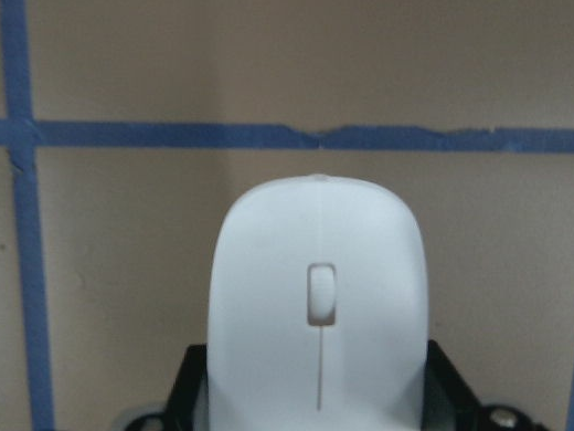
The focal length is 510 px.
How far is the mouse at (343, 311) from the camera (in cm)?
13.8
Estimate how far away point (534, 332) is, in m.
0.23
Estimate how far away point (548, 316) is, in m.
0.23
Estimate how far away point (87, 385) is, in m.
0.22
